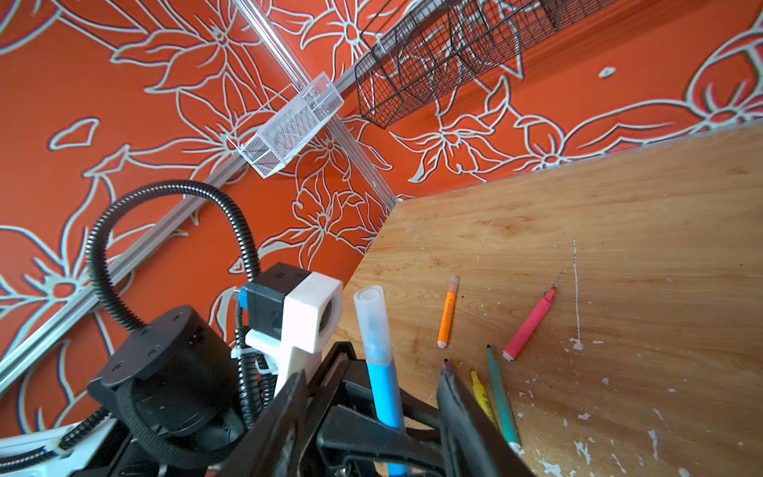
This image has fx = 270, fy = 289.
If the gripper was sweeping leftward in the camera view to line up with the green pen at <499, 393> and stopped now, which describes its error, stopped short or overshot?

overshot

If the camera pans steadily, which direction, left or right, makes the pink pen at <539, 312> drop out of view soonest?

left

Should a person facing the camera turn right to look at the green pen at <499, 393>?

no

With focus locked on the pen cap at <372, 299>, does the orange pen at <446, 322> sit behind the focus or in front of the focus?

behind the focus

If the photo is trimmed a little at a time from the bottom, which of the green pen at <499, 393> or the pen cap at <372, 299> gets cut off first?

the green pen

